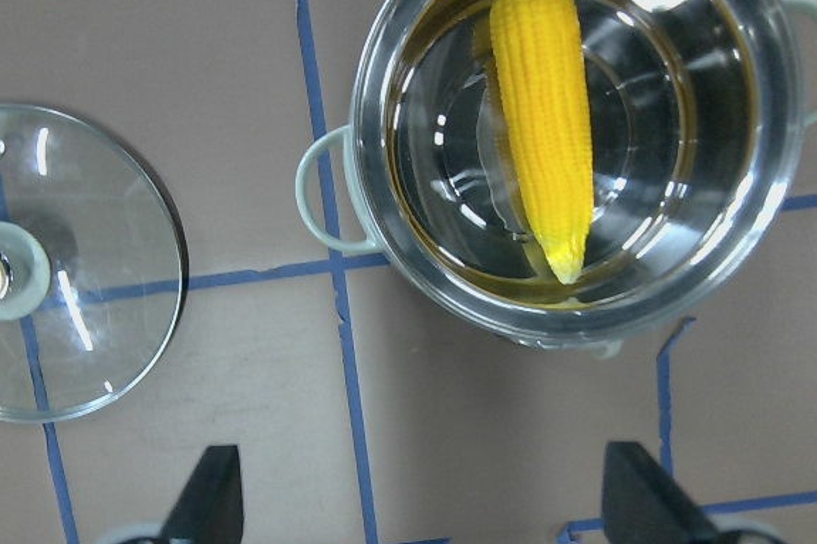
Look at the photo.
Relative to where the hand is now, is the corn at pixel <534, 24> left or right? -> Right
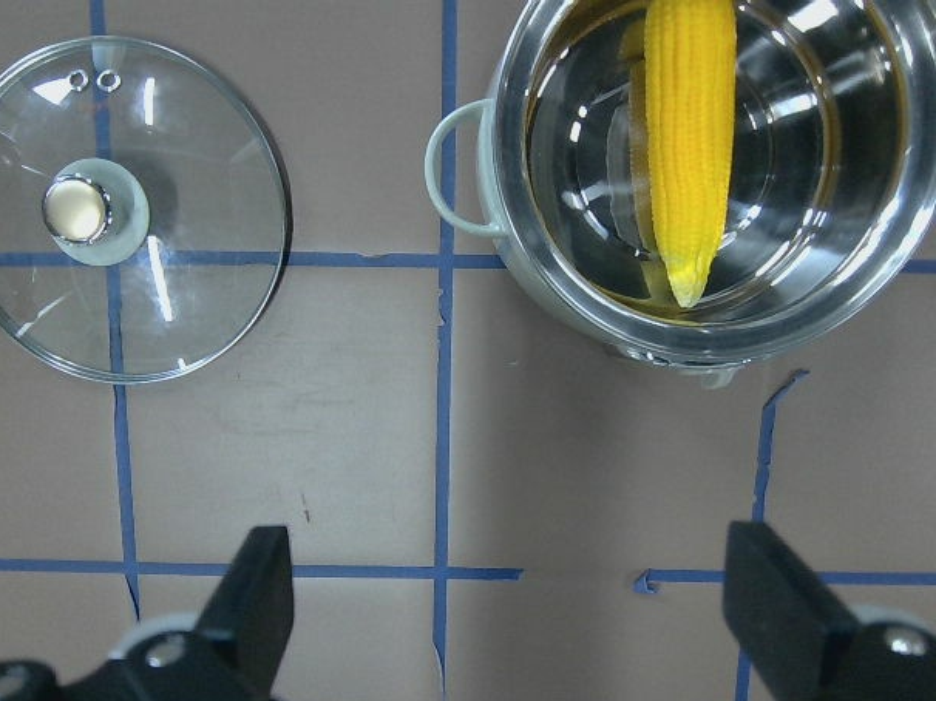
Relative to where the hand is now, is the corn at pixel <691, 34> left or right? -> Right
